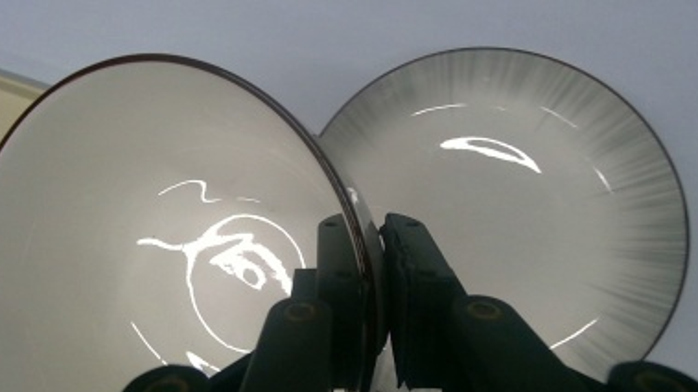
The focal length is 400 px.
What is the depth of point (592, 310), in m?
0.201
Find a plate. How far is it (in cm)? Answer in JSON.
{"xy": [488, 144], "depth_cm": 20.9}
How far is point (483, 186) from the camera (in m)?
0.214
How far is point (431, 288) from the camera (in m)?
0.073
